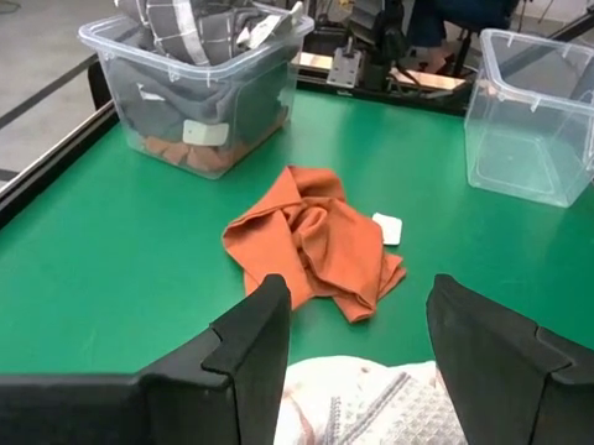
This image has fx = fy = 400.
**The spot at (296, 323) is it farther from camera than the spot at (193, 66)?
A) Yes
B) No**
B

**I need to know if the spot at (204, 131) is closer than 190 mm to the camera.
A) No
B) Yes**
A

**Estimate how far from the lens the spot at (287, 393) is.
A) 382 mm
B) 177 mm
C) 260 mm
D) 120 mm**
C

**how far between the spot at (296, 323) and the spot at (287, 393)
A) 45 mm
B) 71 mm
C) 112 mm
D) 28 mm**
C

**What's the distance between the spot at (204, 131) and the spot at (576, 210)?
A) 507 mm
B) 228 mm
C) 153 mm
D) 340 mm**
A

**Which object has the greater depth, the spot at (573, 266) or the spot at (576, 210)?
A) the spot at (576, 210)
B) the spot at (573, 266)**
A

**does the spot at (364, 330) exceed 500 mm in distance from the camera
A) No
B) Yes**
A

